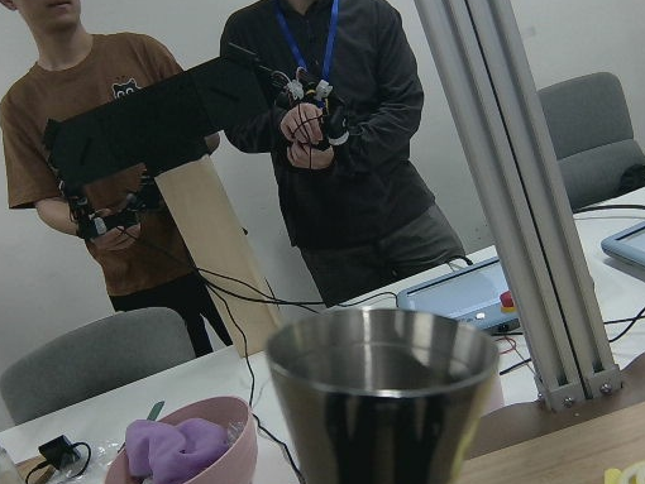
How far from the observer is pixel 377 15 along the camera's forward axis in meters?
1.340

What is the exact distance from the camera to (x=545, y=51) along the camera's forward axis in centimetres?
233.9

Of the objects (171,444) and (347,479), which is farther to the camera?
(171,444)

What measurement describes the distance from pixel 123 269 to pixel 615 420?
1331 millimetres

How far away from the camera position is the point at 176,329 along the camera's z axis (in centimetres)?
128.4

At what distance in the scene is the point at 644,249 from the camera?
0.892 metres

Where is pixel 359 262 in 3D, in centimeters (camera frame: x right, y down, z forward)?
(9.4, 5.1, 147.8)

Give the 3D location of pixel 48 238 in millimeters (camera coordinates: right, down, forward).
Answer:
(-1118, -16, 2416)

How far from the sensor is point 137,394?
1214 millimetres

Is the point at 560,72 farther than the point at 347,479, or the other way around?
the point at 560,72

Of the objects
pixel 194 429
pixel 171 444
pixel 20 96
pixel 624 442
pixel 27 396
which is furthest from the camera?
pixel 20 96

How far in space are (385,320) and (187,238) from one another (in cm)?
91.8

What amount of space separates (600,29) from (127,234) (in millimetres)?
1991

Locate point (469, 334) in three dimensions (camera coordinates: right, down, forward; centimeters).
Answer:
(5.5, 3.5, 22.0)

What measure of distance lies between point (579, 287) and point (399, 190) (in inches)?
38.71

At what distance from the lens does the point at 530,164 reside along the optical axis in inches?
17.94

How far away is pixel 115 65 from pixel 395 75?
747 millimetres

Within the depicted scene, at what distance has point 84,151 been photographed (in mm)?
1065

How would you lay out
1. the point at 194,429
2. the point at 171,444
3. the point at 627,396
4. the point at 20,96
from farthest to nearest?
the point at 20,96
the point at 194,429
the point at 171,444
the point at 627,396

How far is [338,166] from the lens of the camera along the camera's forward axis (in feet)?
4.416

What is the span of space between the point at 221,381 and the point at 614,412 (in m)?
0.783

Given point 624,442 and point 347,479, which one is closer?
point 347,479

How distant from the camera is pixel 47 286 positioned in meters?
2.461
